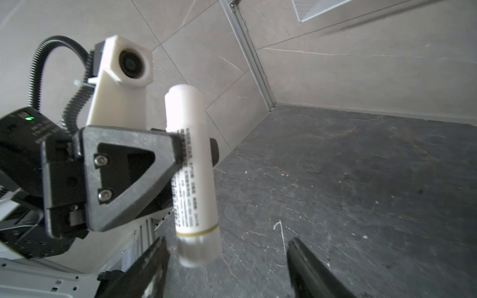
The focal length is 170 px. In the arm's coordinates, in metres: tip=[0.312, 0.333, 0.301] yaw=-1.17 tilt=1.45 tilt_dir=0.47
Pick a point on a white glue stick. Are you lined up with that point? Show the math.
White glue stick: at (191, 168)
Where the gripper would land if it went straight down: (226, 244)
Error right in the image ≈ 0.002 m
Error up in the image ≈ 0.020 m
Image right, in the arm's axes = (cos(yaw), sin(yaw)) = (cos(-1.17), sin(-1.17)) = (0.390, -0.921)
Image up, in the arm's axes = (-sin(yaw), cos(yaw)) = (0.921, 0.390)
Move = error right × image right + error up × image up = 0.002 × (0.390, -0.921) + 0.020 × (0.921, 0.390) = (0.019, 0.006) m
New position = tip + move = (0.312, 0.333) + (0.019, 0.006) = (0.331, 0.339) m
Length of the move = √(0.019² + 0.006²) = 0.01992 m
Lined up (within 0.02 m)? 0.01992 < 0.02, so yes
